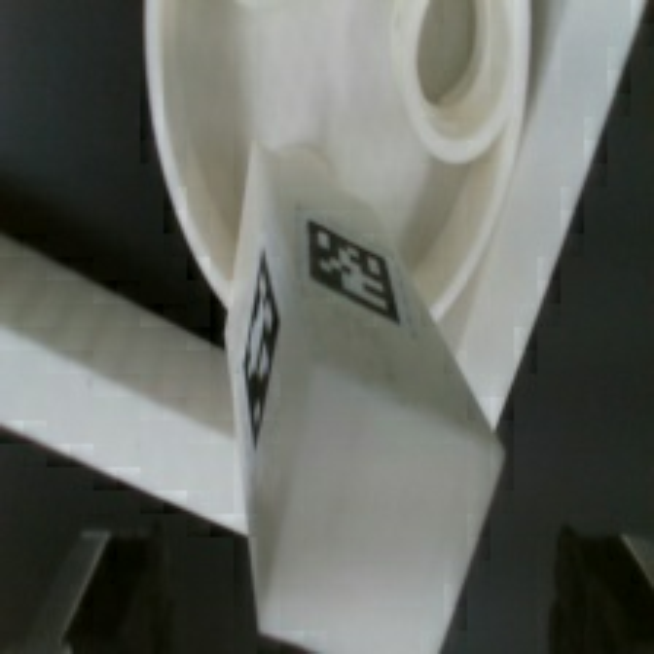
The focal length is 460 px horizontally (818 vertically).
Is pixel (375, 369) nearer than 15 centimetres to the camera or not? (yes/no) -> yes
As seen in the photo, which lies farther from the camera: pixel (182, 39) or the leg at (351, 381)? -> pixel (182, 39)
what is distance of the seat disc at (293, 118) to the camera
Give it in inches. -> around 5.8 inches
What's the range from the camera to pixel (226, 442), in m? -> around 0.151 metres
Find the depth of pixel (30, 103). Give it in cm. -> around 14.7 centimetres
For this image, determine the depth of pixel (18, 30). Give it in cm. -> around 14.2 centimetres
